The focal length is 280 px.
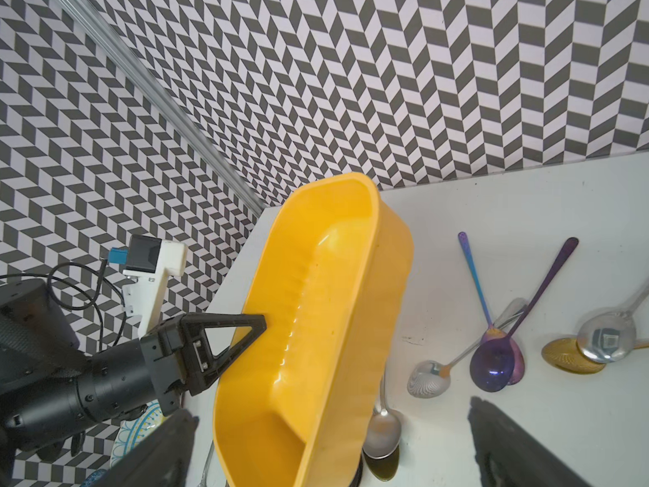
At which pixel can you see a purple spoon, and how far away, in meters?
(494, 362), 0.302 meters

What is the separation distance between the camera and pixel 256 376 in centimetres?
31.5

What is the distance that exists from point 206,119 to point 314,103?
11.45 inches

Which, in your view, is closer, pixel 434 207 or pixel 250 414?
pixel 250 414

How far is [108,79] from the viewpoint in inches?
23.27

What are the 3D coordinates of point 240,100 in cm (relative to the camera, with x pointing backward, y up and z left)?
(-56.8, 26.7, 17.0)

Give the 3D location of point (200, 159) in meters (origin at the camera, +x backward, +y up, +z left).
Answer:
(-0.753, 0.210, 0.335)

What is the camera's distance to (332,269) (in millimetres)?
321

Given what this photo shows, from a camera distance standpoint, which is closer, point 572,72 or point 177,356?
point 177,356

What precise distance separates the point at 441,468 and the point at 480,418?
0.269 metres

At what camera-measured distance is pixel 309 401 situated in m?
0.291

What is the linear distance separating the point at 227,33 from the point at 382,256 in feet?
1.541

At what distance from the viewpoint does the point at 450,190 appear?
19.57 inches

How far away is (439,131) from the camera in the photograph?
0.465 m

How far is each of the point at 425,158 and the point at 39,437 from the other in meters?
0.577

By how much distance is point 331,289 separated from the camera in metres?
0.313

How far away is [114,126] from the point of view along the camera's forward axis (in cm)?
59.9

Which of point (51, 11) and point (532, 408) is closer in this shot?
point (532, 408)
